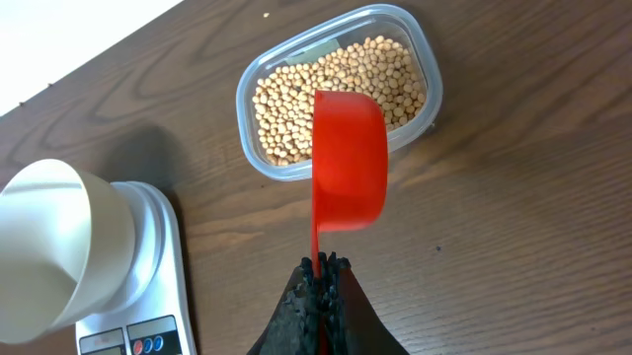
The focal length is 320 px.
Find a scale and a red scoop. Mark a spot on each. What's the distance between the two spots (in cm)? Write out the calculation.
Scale: at (141, 323), depth ≈ 32.8 cm
Red scoop: at (350, 158), depth ≈ 10.0 cm
Offset in the image plane ≈ 24.6 cm
Depth offset = 32.8 − 10.0 = 22.8 cm
Straight-line distance = √(offset in the image plane² + depth offset²) = √(24.6² + 22.8²) = 33.5 cm
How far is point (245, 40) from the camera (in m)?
0.39
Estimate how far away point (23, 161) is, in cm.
51.1
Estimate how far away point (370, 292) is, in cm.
27.3
